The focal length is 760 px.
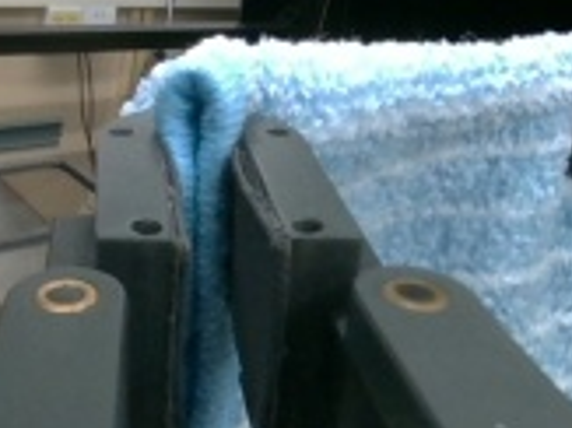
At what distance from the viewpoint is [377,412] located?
0.070 m

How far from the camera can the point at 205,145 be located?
0.340ft

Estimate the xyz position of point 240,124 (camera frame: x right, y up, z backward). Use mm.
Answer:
(-6, 12, -105)

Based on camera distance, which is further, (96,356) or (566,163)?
(566,163)

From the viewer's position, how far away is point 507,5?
1.418m

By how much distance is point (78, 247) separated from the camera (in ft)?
0.284

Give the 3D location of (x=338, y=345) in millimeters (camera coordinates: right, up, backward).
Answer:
(5, -13, -80)

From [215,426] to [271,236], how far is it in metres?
0.029

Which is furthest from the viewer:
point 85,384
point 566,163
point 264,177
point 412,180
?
point 566,163

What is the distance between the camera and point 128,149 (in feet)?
0.316

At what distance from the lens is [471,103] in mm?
166

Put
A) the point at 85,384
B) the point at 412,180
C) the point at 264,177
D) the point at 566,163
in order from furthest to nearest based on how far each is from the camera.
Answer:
the point at 566,163, the point at 412,180, the point at 264,177, the point at 85,384

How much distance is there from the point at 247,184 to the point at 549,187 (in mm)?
112

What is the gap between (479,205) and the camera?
0.580 ft

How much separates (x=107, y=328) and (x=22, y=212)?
207.3 cm

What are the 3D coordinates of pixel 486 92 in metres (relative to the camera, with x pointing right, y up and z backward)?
(0.040, 0.026, -0.169)

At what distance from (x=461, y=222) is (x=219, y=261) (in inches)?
3.47

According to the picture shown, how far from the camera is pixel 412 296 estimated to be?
0.252ft

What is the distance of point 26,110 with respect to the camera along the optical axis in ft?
5.071

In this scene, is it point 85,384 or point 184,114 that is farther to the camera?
point 184,114

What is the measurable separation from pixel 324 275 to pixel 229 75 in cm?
3.7

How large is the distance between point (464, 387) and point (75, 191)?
1892mm
